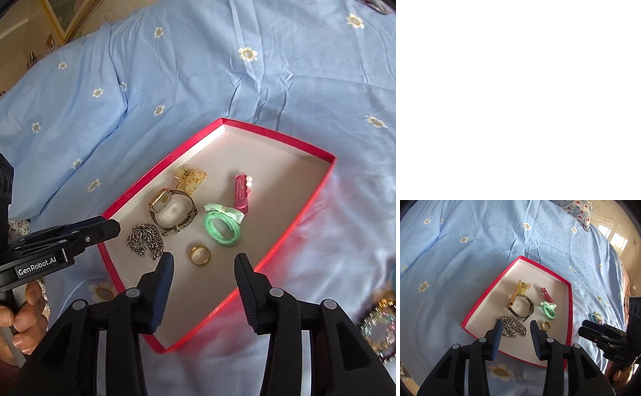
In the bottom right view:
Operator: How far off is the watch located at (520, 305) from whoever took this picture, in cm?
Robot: 21.6 centimeters
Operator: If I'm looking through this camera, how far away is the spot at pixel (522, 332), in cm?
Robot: 17.8 centimeters
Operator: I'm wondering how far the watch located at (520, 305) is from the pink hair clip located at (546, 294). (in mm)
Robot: 85 millimeters
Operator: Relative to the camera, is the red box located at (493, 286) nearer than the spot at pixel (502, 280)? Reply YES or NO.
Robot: YES
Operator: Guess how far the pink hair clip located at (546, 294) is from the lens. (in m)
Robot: 0.247 meters
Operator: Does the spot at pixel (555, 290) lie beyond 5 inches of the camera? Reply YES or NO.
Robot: YES
